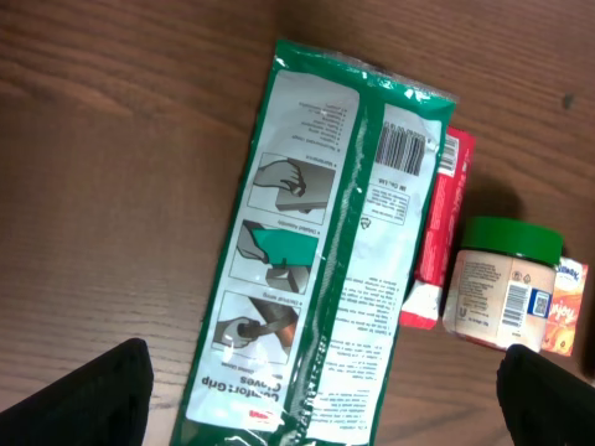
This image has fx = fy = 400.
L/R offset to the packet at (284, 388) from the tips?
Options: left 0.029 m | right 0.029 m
left 0.029 m
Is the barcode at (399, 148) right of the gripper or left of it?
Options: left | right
right
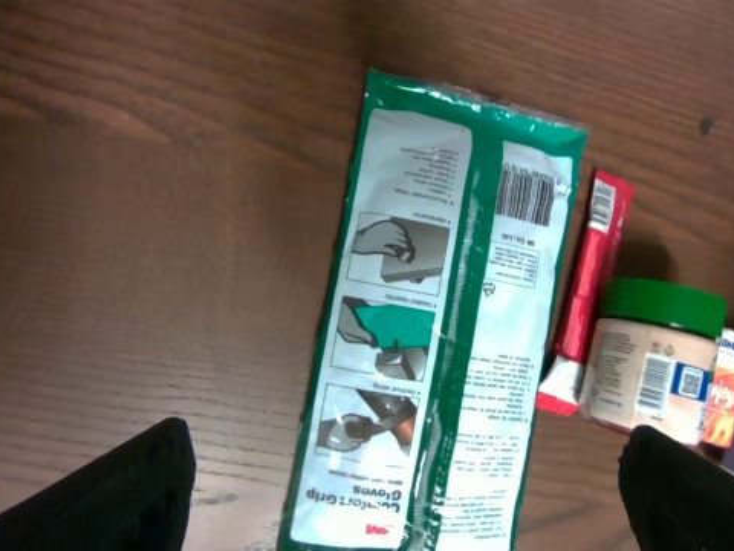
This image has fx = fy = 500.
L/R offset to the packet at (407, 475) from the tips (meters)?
left 0.003 m
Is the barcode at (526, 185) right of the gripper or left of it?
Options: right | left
right
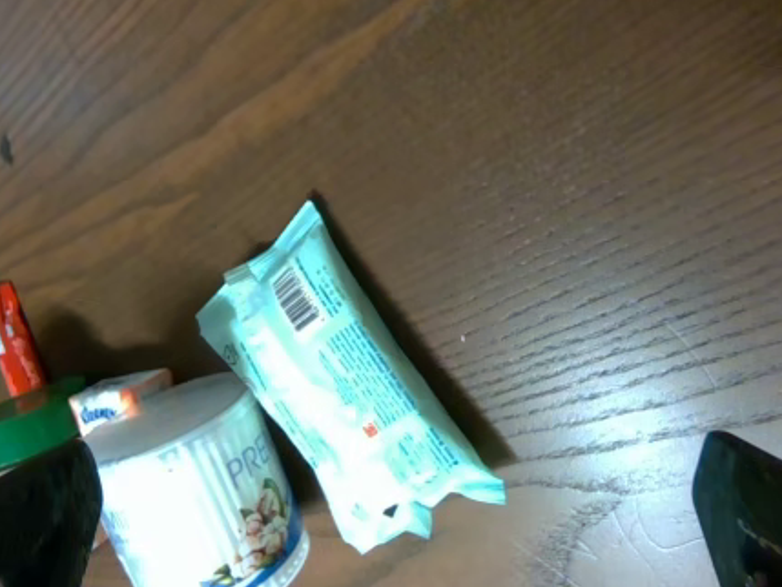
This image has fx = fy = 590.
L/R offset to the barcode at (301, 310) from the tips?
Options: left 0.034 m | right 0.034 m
left 0.034 m
